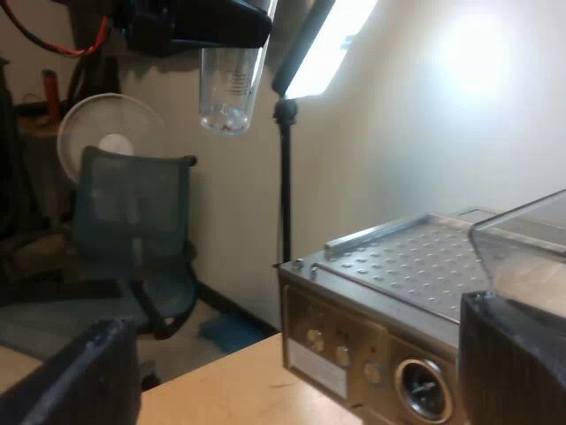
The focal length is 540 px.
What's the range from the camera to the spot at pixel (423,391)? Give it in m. Around 0.352 meters.
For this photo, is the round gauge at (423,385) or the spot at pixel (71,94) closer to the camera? The round gauge at (423,385).
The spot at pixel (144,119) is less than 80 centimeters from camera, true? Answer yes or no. No.
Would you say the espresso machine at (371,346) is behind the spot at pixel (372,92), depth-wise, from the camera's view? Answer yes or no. No.
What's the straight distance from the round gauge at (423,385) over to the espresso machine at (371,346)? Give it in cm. Around 4.2 centimeters.
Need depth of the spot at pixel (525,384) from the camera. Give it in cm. Around 8.4 centimeters.
